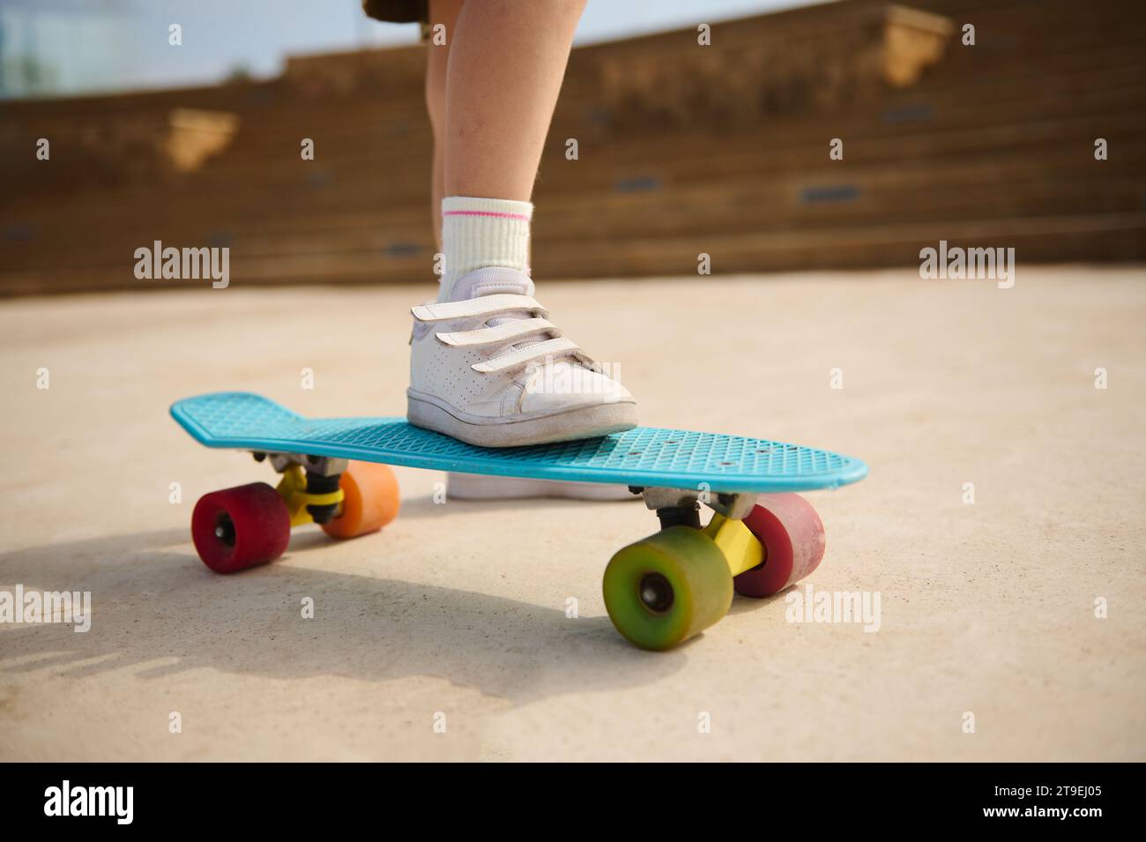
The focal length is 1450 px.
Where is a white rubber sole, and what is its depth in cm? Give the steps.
Pixel: (520, 424)
Edge pixels: (408, 420), (635, 424)
Span in pixels = sqrt((635 - 408)^2 + (424 - 420)^2) = 227 px
True span: about 16.8 cm
Distance = focal length * true span / span in pixels = 1450 * 16.8 / 227 = 107.3 cm
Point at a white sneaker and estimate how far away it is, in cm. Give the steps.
Pixel: (507, 369)
Edge pixels: (415, 328), (633, 426)
Span in pixels = sqrt((633 - 415)^2 + (426 - 328)^2) = 239 px
True span: about 18.1 cm
Distance = focal length * true span / span in pixels = 1450 * 18.1 / 239 = 109.8 cm
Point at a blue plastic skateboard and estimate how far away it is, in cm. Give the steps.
Pixel: (635, 460)
Edge pixels: (176, 421), (818, 529)
Span in pixels = sqrt((818 - 176)^2 + (529 - 421)^2) = 651 px
True span: about 48.9 cm
Distance = focal length * true span / span in pixels = 1450 * 48.9 / 651 = 108.9 cm
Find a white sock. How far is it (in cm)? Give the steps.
Pixel: (482, 236)
Edge pixels: (445, 255), (532, 211)
Span in pixels = sqrt((532 - 445)^2 + (255 - 211)^2) = 97 px
True span: about 7.8 cm
Distance = focal length * true span / span in pixels = 1450 * 7.8 / 97 = 116.6 cm
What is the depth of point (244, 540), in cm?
122.5
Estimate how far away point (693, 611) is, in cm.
98.7
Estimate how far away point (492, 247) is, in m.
1.156
